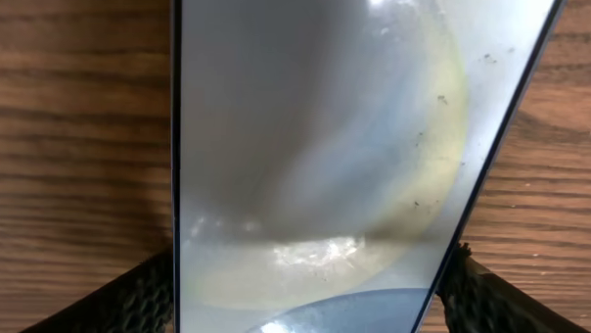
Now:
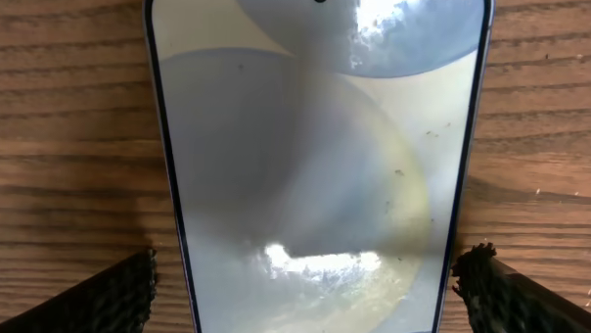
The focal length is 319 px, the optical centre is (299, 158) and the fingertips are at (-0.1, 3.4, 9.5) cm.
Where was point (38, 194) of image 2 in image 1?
[26, 117]
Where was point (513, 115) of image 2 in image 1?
[579, 36]
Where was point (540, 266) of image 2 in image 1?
[582, 218]
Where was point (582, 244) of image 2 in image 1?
out of view
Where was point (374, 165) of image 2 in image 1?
[416, 86]
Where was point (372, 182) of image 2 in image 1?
[409, 109]
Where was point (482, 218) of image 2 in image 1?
[527, 161]
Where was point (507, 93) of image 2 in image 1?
[577, 8]
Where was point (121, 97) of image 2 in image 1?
out of view
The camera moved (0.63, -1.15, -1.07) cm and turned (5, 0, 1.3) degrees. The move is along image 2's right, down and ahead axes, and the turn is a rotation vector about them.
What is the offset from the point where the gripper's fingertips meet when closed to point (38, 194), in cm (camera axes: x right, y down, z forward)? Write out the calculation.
In image 1: (26, 117)
Lens distortion: small
With the camera's turn undone = (26, 117) rotated by (-5, 0, -1.3) degrees = (27, 151)
Disparity in y = 151 - 194 = -43 px
Pixels from centre = 151 - 158 = -7 px
Depth = (focal length * move down - pixels from centre * move ahead) / disparity = (319 * (-1.15) - (-7) * (-1.07)) / (-43) = (-366.85 - 7.49) / (-43) = -374.34 / (-43) = 8.7 cm
Right of the camera = (x - centre x) * depth / focal length = (38 - 299) * 8.7 / 319 = -7.1 cm
Down from the camera = (y - centre y) * depth / focal length = (194 - 158) * 8.7 / 319 = 1.0 cm
From the fingertips = (right, down, depth) - fingertips = (-7.1, 1.0, 8.7) - (-0.1, 3.4, 9.5) = (-7.0, -2.4, -0.8) cm
Is that point where the fingertips would close? no
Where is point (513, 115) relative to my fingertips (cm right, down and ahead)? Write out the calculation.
In image 1: (579, 36)
Lens distortion: small
With the camera's turn undone = (579, 36) rotated by (-5, 0, -1.3) degrees = (568, 61)
Disparity in x = 568 - 513 = 55 px
Pixels from centre = 568 - 299 = 269 px
Depth = (focal length * move right - pixels from centre * move ahead) / disparity = (319 * 0.63 - 269 * (-1.07)) / 55 = (200.97 - (-287.83)) / 55 = 488.8 / 55 = 8.9 cm
Right of the camera = (x - centre x) * depth / focal length = (513 - 299) * 8.9 / 319 = 6.0 cm
Down from the camera = (y - centre y) * depth / focal length = (115 - 158) * 8.9 / 319 = -1.2 cm
From the fingertips = (right, down, depth) - fingertips = (6.0, -1.2, 8.9) - (-0.1, 3.4, 9.5) = (6.1, -4.6, -0.6) cm
Is that point where the fingertips would close? no
